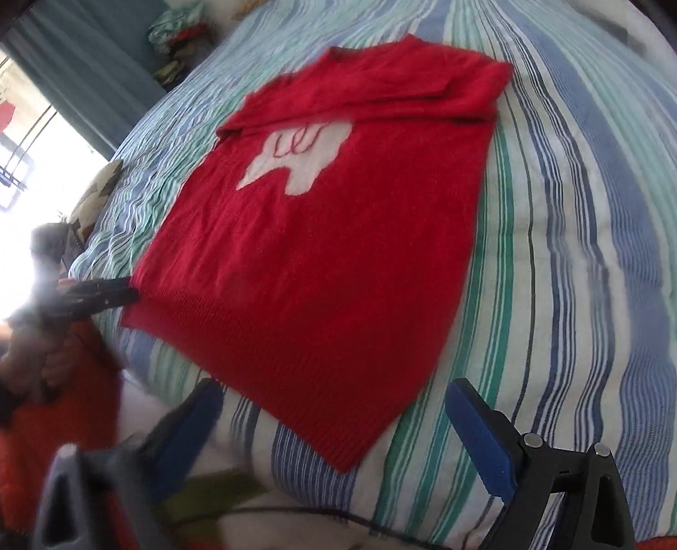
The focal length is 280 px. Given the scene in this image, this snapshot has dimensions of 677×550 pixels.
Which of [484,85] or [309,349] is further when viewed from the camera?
[484,85]

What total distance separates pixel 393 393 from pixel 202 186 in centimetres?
29.2

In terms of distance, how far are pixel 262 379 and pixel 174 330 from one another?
0.10 meters

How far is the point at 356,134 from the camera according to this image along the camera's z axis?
23.4cm

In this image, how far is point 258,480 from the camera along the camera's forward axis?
0.13 metres

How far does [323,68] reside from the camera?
1.125 feet

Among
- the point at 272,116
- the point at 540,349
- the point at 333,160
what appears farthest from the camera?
the point at 272,116

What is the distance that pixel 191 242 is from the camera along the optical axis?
0.813ft

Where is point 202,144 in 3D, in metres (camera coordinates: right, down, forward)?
(-0.201, -0.201, 0.358)

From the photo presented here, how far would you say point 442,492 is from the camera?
10.2 cm

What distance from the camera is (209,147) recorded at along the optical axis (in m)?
0.34

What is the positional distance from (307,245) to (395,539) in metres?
0.19

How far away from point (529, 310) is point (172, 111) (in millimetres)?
927

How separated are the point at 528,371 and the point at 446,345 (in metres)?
0.05

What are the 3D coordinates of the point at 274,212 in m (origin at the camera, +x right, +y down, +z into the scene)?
(-0.051, -0.051, 0.220)

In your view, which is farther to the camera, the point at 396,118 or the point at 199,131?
the point at 199,131

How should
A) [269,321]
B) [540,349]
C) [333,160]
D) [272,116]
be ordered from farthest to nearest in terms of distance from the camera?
[272,116]
[333,160]
[269,321]
[540,349]

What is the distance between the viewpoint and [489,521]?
0.276ft

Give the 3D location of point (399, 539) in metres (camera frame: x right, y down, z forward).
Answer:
(0.033, 0.137, 0.096)

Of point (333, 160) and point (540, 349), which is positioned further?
point (333, 160)

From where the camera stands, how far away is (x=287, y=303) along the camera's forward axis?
0.587ft

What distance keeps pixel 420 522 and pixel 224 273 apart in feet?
0.70

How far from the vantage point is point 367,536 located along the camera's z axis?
0.336 feet
